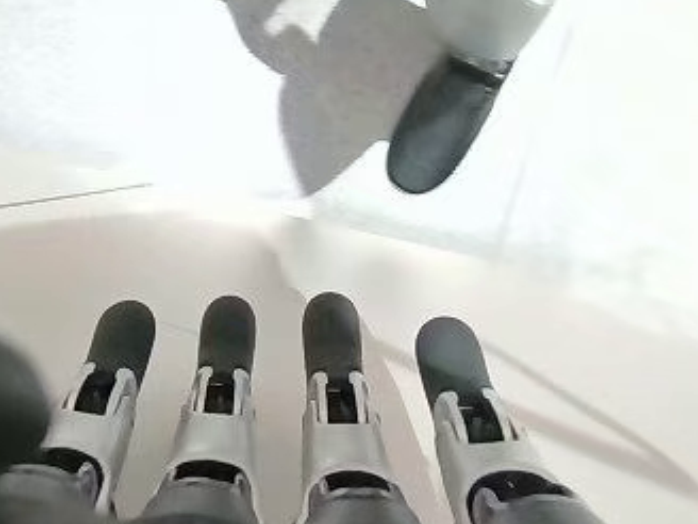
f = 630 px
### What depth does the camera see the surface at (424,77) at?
0.568 m

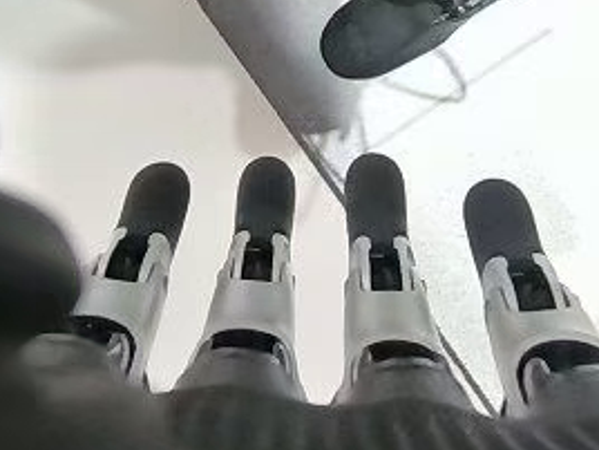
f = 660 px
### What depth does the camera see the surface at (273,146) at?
0.453 m

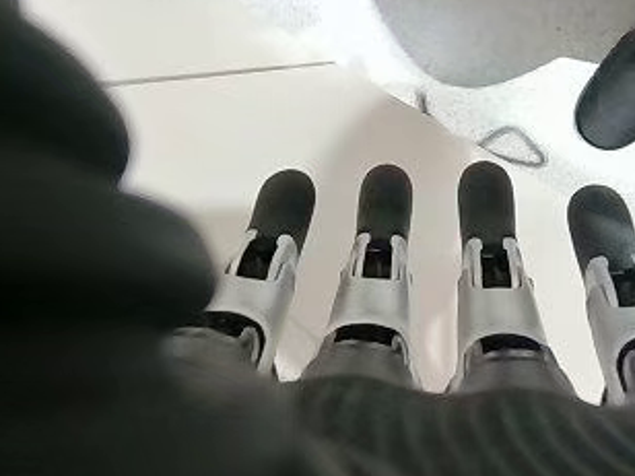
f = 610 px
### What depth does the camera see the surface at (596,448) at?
0.060 m

